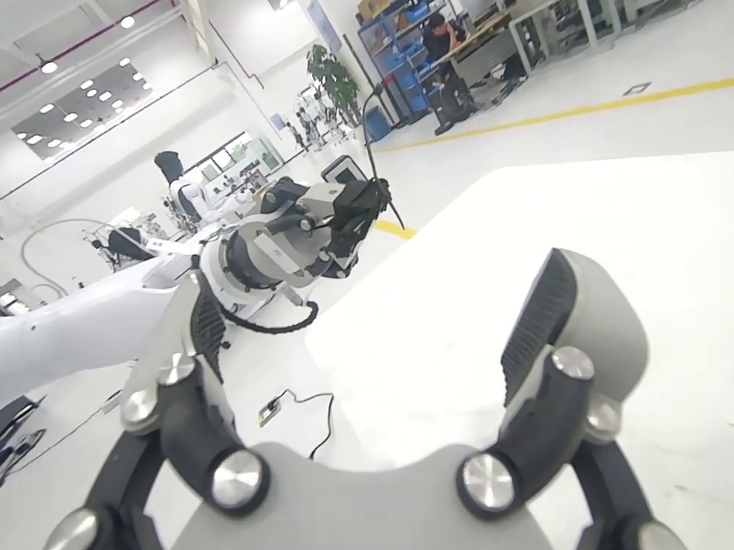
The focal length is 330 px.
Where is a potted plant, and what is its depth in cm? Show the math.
Pixel: (327, 71)
Edges: (310, 50), (359, 110)
Apparent size = sqrt((359 - 310)^2 + (110 - 50)^2) = 77 px
Actual size: about 116.3 cm
Depth = focal length * actual size / apparent size = 330 * 116.3 / 77 = 498.4 cm
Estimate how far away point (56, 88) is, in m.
5.30
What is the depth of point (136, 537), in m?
0.06
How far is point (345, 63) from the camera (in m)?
4.67
